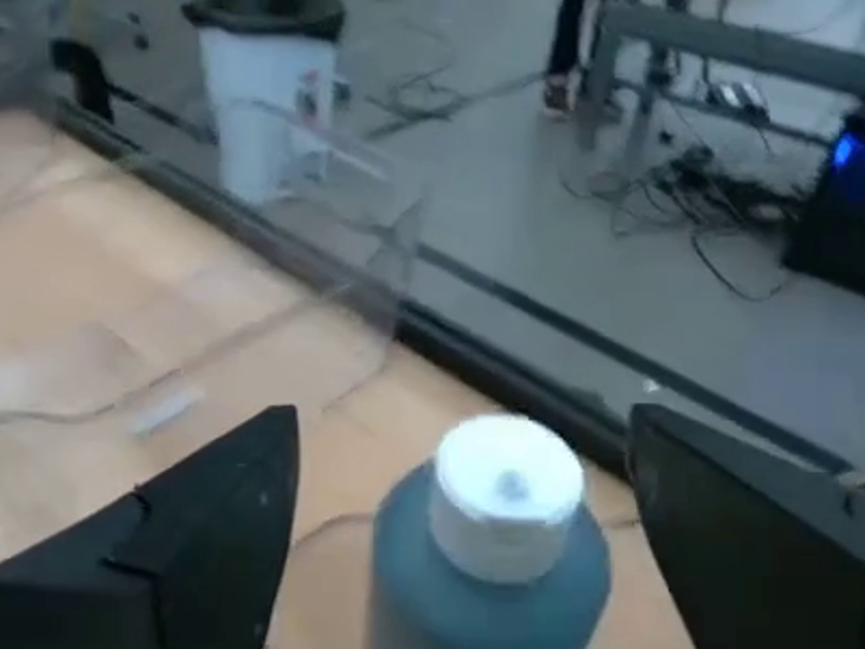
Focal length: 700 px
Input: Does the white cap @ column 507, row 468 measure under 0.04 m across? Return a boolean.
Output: true
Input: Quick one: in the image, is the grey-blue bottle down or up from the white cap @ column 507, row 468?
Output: down
